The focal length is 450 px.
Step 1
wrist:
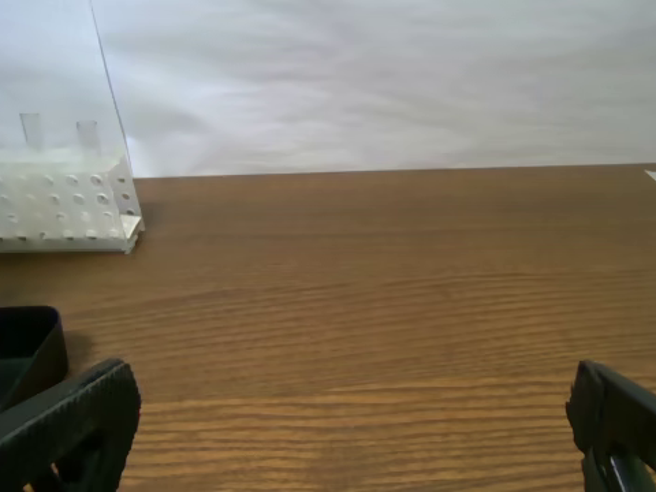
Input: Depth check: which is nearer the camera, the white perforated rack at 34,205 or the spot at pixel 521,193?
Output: The white perforated rack at 34,205.
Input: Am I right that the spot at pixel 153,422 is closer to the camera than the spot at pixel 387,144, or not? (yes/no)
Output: Yes.
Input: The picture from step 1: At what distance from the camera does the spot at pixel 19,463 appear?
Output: 6.8 centimetres.
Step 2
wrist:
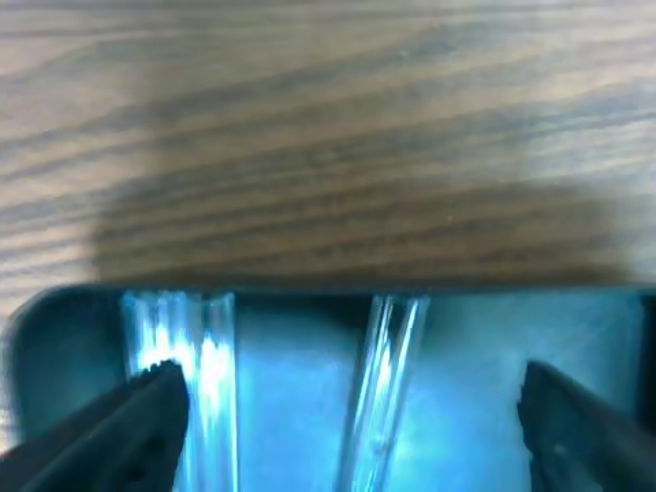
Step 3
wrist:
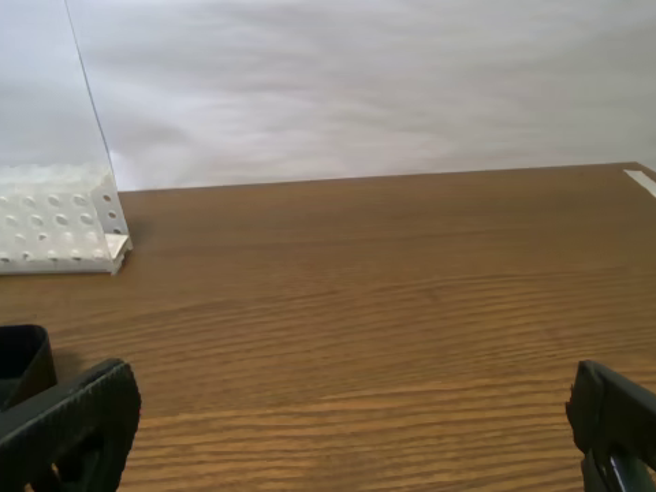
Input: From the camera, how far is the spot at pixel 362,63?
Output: 56.4 centimetres.
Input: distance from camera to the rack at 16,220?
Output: 42.7 centimetres.
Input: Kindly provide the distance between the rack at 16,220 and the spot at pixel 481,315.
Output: 43.2 centimetres.
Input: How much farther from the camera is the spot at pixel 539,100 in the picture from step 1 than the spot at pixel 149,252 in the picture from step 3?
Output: 11.1 centimetres.
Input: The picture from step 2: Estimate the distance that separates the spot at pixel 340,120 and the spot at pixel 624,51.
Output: 8.8 centimetres.
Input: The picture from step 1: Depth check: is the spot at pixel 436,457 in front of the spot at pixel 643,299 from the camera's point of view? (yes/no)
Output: Yes.
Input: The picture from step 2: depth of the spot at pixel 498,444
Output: 14.8 centimetres.
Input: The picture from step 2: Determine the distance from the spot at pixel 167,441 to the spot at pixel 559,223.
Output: 12.5 centimetres.
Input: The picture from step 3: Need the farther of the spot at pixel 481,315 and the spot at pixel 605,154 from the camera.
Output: The spot at pixel 605,154.
